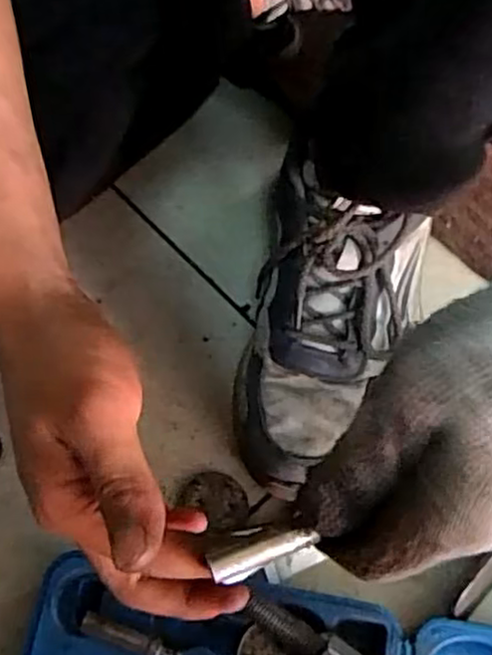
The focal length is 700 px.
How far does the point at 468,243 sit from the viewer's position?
491 mm

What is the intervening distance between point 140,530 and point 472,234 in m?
0.35

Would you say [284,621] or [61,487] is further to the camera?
[284,621]

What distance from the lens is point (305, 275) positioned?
393 mm

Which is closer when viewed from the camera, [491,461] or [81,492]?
[491,461]

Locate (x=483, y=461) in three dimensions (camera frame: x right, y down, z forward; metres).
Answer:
(0.075, 0.042, 0.216)

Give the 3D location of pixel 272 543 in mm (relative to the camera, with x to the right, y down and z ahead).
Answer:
(9, 77, 242)

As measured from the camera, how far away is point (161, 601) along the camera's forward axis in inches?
10.83

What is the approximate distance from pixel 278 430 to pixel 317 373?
3.9cm

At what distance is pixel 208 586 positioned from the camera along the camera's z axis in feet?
0.91

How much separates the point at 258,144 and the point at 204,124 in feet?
0.15

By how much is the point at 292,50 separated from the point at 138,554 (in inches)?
17.36

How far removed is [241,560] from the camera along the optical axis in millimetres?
240

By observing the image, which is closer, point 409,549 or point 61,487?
point 409,549

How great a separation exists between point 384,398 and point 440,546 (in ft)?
0.17

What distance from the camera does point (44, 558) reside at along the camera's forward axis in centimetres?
40.1

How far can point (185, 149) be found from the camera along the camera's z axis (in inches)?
20.82

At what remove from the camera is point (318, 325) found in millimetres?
396

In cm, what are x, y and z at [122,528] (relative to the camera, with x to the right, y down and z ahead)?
(-4.1, 6.7, 22.7)

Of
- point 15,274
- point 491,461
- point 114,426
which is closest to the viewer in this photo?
point 491,461

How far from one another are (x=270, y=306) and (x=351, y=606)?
0.17 meters

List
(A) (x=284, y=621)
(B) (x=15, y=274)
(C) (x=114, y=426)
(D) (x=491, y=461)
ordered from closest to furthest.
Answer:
(D) (x=491, y=461), (C) (x=114, y=426), (B) (x=15, y=274), (A) (x=284, y=621)

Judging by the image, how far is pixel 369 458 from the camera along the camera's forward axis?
228 mm
